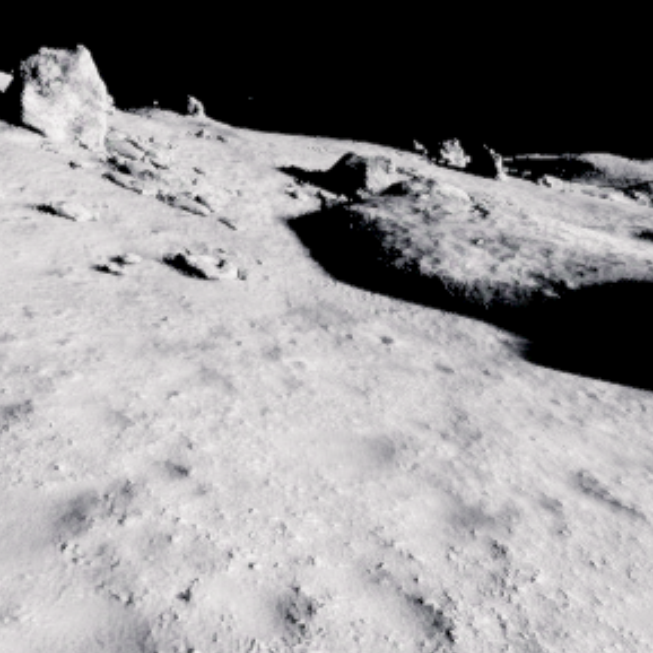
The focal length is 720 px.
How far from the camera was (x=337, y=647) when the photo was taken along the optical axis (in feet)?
15.1

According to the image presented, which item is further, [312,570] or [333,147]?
[333,147]

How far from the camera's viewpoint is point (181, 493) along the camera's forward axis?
251 inches

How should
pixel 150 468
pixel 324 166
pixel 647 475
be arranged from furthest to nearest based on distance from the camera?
pixel 324 166
pixel 647 475
pixel 150 468

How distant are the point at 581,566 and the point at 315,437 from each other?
3.34 meters

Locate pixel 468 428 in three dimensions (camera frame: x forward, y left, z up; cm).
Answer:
(1029, -204, -151)

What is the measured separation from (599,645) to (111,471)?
4.39 m

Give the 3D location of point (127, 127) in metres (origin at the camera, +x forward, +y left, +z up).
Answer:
(31.42, 8.33, 8.09)

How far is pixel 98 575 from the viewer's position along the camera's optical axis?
4.89 metres

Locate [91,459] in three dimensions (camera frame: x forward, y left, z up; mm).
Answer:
(6680, 2215, -1282)

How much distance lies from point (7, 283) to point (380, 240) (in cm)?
1262

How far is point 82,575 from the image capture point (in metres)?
4.85

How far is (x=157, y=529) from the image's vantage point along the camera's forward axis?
5.66 meters

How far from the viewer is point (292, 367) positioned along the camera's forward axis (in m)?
11.5

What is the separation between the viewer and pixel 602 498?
858cm

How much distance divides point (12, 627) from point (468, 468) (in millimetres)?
5736

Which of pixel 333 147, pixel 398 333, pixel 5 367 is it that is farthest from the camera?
pixel 333 147

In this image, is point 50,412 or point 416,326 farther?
point 416,326

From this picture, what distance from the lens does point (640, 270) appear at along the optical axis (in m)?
21.1

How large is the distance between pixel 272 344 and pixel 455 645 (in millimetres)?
8234

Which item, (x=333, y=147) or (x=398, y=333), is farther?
(x=333, y=147)

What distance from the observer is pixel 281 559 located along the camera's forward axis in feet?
18.4

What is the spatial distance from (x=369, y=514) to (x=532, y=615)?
6.03ft
